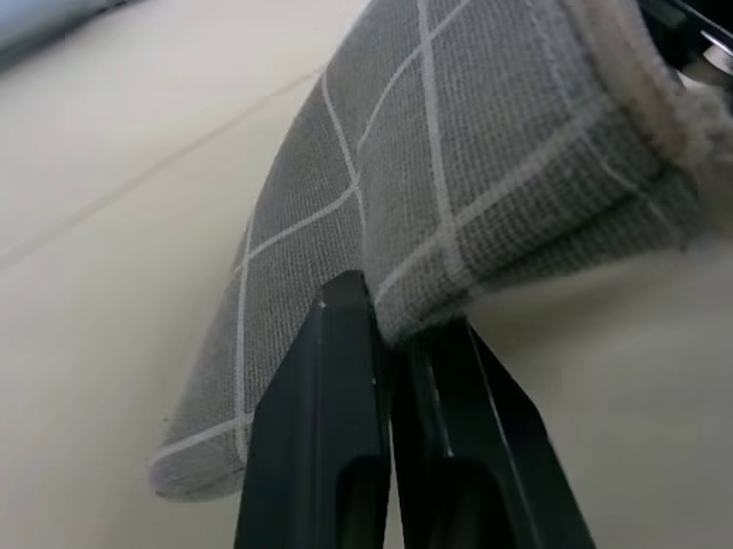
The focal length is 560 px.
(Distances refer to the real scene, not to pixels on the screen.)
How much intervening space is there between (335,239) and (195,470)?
53 millimetres

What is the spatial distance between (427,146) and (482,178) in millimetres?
13

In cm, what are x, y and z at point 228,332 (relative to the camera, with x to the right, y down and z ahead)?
(-3.0, 1.3, 12.1)

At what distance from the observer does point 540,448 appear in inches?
2.46

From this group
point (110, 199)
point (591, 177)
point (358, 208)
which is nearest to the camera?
point (591, 177)

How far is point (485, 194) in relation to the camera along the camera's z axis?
0.207 ft

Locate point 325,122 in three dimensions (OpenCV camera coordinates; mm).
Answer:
(-10, -38, 138)

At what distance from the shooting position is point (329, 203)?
0.12 metres

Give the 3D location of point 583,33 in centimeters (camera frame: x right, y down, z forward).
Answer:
(2.4, -2.7, 6.1)

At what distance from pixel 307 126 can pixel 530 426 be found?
0.11 metres

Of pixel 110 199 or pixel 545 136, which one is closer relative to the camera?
pixel 545 136

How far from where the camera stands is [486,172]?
0.210 feet

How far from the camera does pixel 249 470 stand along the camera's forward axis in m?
0.06

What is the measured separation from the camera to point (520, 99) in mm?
64

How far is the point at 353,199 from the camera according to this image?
112 millimetres

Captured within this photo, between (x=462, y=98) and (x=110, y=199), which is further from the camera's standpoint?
(x=110, y=199)

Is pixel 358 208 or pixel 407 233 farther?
pixel 358 208

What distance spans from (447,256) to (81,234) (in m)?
0.23

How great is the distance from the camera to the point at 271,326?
11.0cm

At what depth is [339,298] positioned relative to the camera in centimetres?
7.2

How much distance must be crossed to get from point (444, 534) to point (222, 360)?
65 mm

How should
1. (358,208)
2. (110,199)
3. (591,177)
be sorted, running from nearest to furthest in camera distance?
(591,177)
(358,208)
(110,199)
